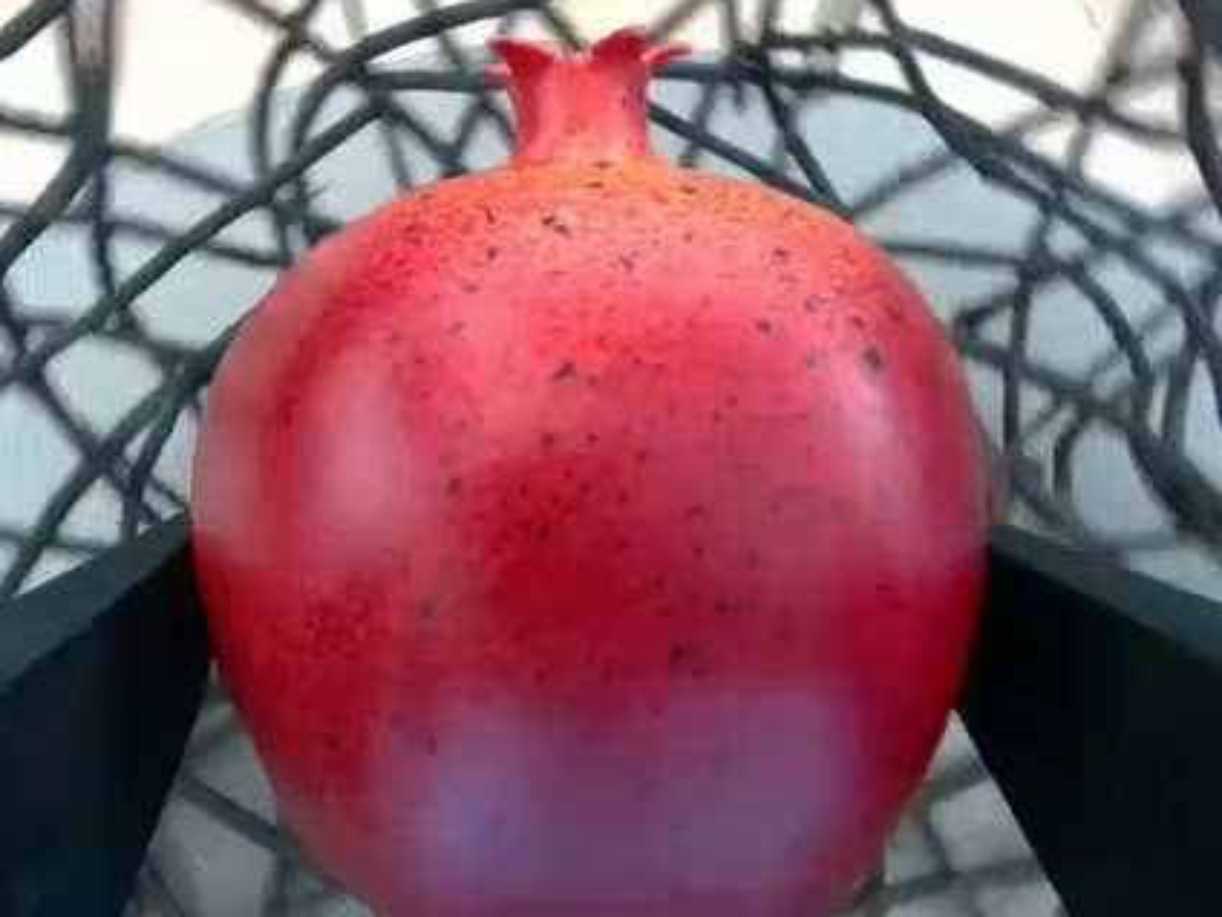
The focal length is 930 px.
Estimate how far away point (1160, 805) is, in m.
0.070
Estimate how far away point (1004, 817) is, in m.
0.165
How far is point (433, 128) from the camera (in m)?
0.172
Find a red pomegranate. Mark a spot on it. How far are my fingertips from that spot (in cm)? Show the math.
Where the fingertips would meet: at (575, 550), depth ≈ 10.9 cm
Red pomegranate: at (592, 468), depth ≈ 6.8 cm
Forward = object depth − fingertip depth = 6.8 − 10.9 = -4.1 cm
Right of the fingertips ≈ -0.3 cm
Down from the fingertips ≈ -1.3 cm
Straight-line distance = √(forward² + right² + down²) = √((-4.1)² + (-0.3)² + (-1.3)²) = 4.3 cm
